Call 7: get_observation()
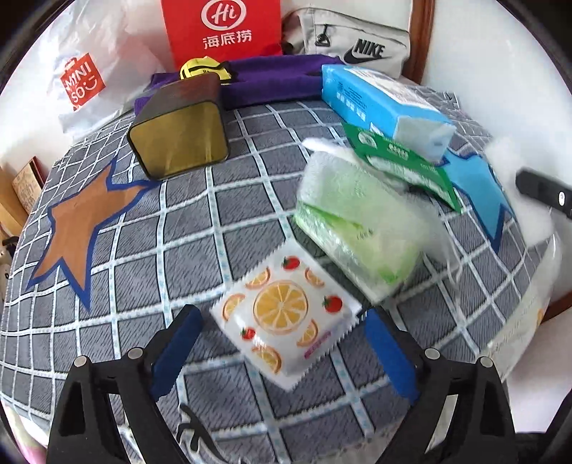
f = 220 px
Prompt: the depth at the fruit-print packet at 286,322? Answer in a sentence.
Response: Its depth is about 4 inches.

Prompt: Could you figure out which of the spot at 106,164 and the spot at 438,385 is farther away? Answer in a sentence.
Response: The spot at 106,164 is further away.

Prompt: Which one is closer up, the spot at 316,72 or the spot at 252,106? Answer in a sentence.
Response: The spot at 252,106 is closer.

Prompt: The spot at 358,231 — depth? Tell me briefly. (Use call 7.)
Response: 4 inches.

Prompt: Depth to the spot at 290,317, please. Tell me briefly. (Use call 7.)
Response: 4 inches or so.

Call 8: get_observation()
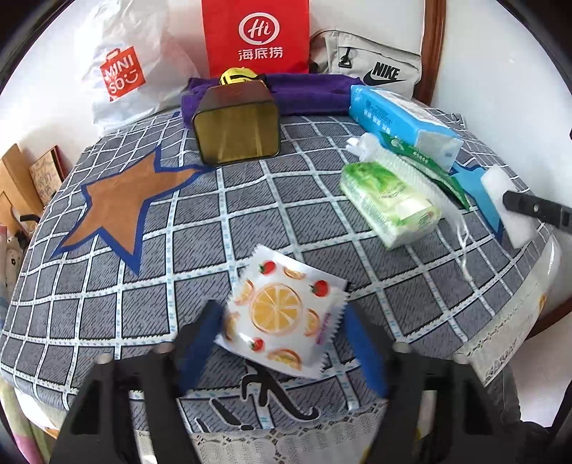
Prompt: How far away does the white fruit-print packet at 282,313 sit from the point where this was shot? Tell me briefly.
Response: Estimated at 4 inches.

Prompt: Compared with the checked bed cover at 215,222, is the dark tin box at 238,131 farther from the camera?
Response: Yes.

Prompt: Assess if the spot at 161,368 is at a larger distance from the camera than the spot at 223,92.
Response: No.

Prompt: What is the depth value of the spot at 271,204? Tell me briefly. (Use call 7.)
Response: Roughly 6 inches.

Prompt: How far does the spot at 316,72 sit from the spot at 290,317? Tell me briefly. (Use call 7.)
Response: Close to 18 inches.

